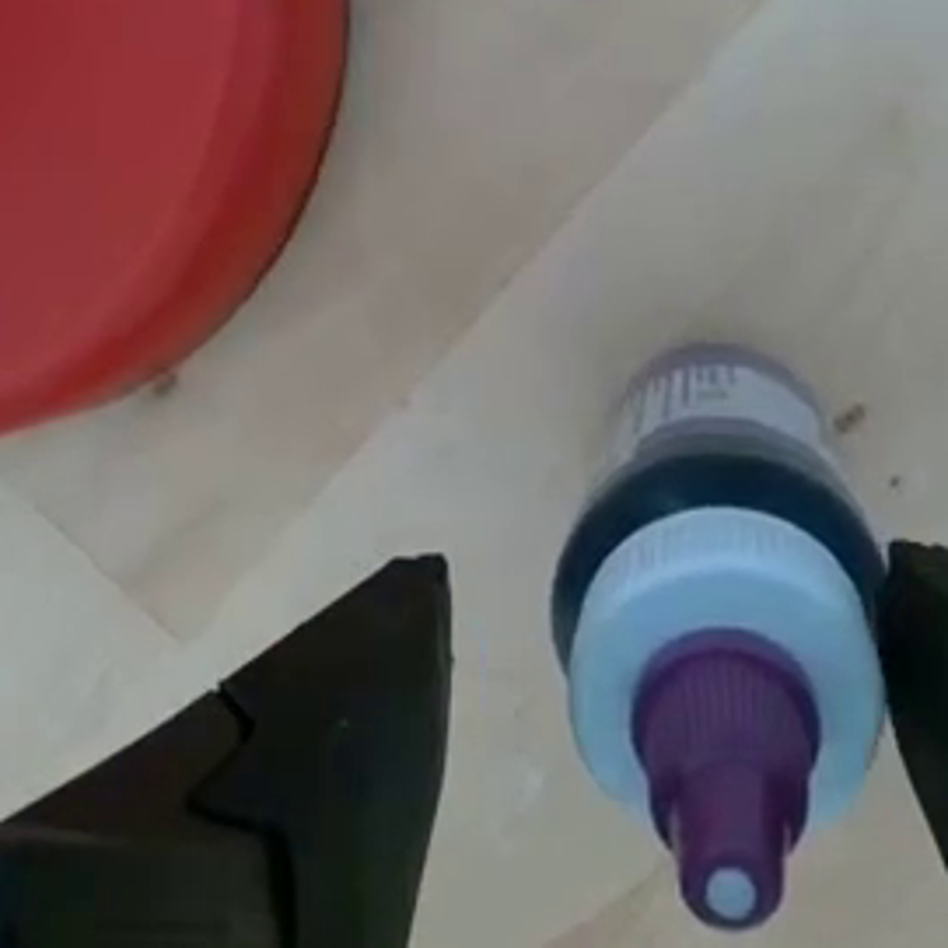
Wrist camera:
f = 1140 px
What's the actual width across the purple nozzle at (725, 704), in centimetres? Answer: About 1.2 centimetres
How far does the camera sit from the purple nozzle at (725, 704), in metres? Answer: About 0.091 metres
